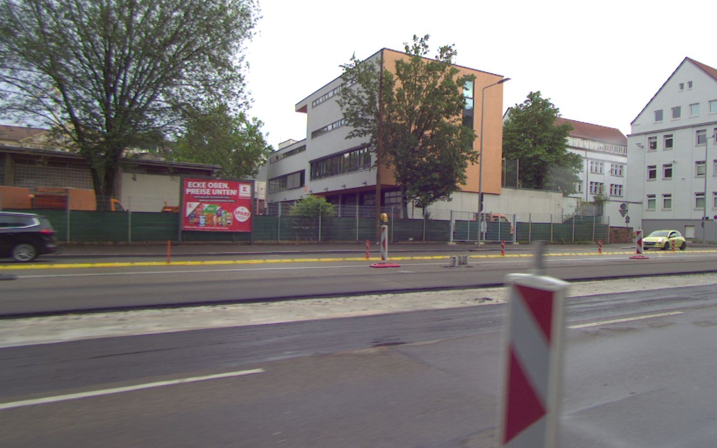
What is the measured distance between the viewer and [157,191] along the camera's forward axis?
3459cm

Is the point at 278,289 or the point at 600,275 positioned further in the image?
the point at 600,275

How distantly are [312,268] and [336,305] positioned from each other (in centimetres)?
430

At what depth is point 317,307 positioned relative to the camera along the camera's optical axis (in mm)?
8408

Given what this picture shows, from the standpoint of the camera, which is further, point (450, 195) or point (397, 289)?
point (450, 195)

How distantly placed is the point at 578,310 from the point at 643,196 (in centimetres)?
6574

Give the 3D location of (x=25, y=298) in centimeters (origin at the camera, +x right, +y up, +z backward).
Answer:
(-538, -116, -805)

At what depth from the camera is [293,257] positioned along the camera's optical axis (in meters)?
17.2

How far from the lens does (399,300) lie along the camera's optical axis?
9142 mm

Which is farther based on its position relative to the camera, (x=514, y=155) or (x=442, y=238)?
(x=514, y=155)

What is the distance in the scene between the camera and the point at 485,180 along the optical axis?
137ft

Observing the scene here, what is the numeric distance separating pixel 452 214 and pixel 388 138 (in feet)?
29.7

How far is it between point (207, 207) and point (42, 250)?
29.9 ft

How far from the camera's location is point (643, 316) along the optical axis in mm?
7786

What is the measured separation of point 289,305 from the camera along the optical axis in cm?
847

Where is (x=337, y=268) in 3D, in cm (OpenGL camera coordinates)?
(-55, -116, -1325)

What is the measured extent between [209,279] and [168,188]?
1063 inches

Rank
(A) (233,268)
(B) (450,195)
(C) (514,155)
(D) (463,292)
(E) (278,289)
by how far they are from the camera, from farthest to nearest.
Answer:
(C) (514,155), (B) (450,195), (A) (233,268), (D) (463,292), (E) (278,289)

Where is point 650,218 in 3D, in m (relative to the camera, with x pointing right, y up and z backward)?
(38.92, 0.74, -62.99)

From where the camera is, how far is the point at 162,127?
21643 mm

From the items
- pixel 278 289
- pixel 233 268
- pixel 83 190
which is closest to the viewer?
pixel 278 289

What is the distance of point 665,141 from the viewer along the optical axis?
63.3 m

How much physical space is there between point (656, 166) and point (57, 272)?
6926 cm
